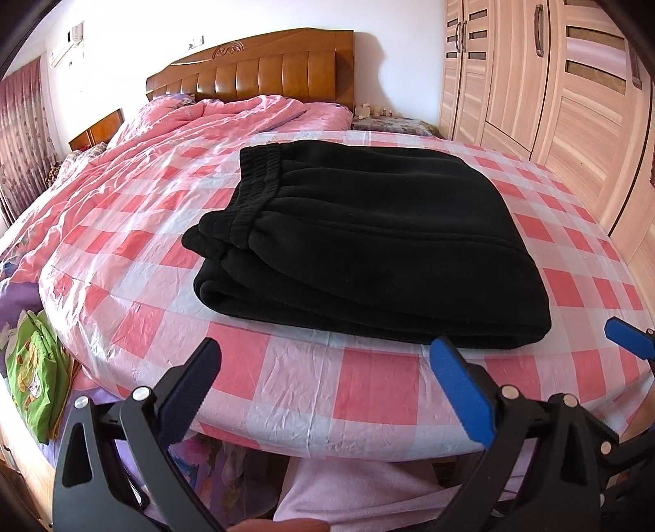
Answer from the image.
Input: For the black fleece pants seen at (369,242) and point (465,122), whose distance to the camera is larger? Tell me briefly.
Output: Farther: point (465,122)
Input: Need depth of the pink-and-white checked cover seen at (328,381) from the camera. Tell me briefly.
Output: About 16.5 centimeters from the camera.
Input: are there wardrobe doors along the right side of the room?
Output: yes, light wooden ones
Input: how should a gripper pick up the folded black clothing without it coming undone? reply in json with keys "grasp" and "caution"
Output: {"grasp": "pinch all the folded layers together, ideally with two grippers on opposite sides", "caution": "lift slowly and keep it level so the layers don't slip open"}
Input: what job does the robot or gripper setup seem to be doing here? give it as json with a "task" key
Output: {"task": "folding laundry on a bed"}
